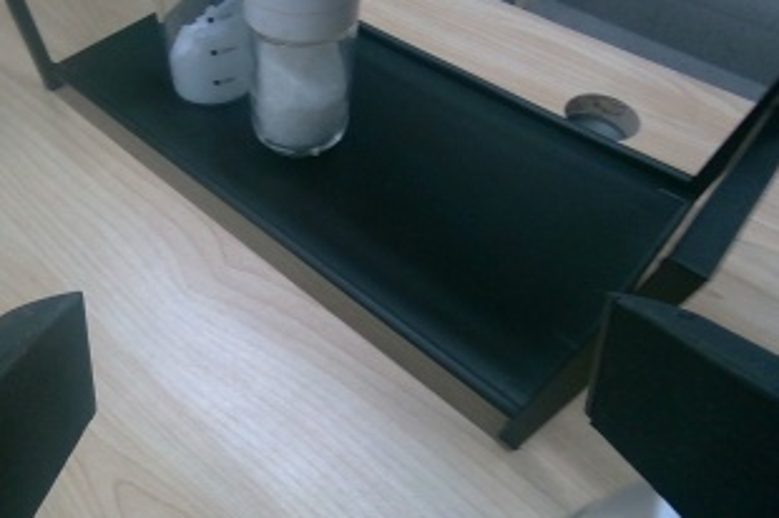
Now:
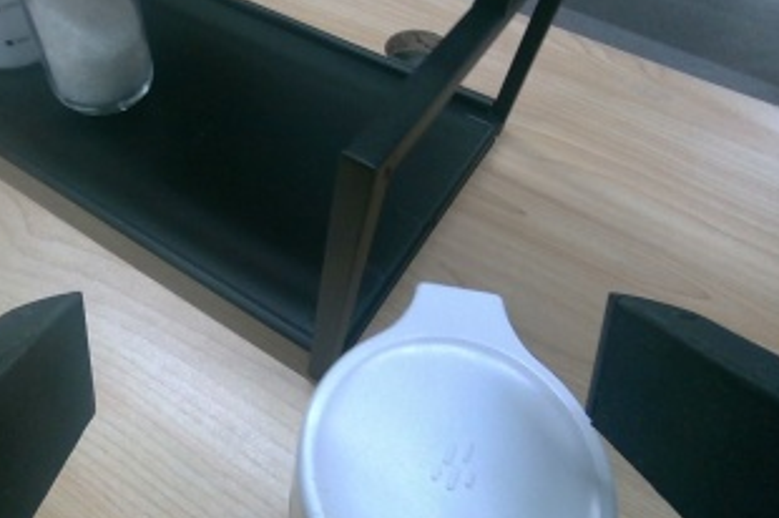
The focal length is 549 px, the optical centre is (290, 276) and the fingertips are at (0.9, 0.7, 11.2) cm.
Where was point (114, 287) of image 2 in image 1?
[306, 325]
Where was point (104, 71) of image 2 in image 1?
[312, 119]
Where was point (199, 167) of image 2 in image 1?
[388, 216]
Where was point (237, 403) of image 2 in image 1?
[427, 455]
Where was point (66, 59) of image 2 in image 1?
[280, 105]
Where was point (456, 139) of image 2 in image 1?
[646, 212]
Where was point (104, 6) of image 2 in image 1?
[323, 61]
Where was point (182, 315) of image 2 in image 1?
[370, 359]
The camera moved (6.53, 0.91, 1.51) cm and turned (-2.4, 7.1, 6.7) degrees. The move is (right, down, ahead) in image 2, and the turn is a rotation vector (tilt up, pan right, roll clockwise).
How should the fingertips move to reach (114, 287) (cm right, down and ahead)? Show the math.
In image 1: (306, 325)
Lens distortion: small
With the camera's turn undone = (306, 325) rotated by (2.4, -7.1, -6.7) degrees = (242, 304)
Disparity in x = 242 − 114 = 128 px
Pixels from centre = 242 − 290 = -48 px
Depth = (focal length × move right − pixels from centre × move ahead) / disparity = (549 × 6.53 − (-48) × 1.51) / 128 = (3584.97 − (-72.48)) / 128 = 3657.45 / 128 = 28.6 cm
Right of the camera = (x − centre x) × depth / focal length = (114 − 290) × 28.6 / 549 = -9.2 cm
Down from the camera = (y − centre y) × depth / focal length = (287 − 276) × 28.6 / 549 = 0.6 cm
Offset = (right, down, depth) − fingertips = (-9.2, 0.6, 28.6) − (0.9, 0.7, 11.2) = (-10.1, -0.1, 17.4) cm
Between the fingers? no
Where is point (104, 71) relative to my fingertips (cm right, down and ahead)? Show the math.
In image 1: (312, 119)
Lens distortion: small
With the camera's turn undone = (312, 119) rotated by (2.4, -7.1, -6.7) degrees = (224, 95)
Disparity in x = 224 − 104 = 120 px
Pixels from centre = 224 − 290 = -66 px
Depth = (focal length × move right − pixels from centre × move ahead) / disparity = (549 × 6.53 − (-66) × 1.51) / 120 = (3584.97 − (-99.66)) / 120 = 3684.63 / 120 = 30.7 cm
Right of the camera ≈ -10.5 cm
Down from the camera ≈ -11.6 cm
Offset = (right, down, depth) − fingertips = (-10.5, -11.6, 30.7) − (0.9, 0.7, 11.2) = (-11.4, -12.3, 19.5) cm
Between the fingers? no
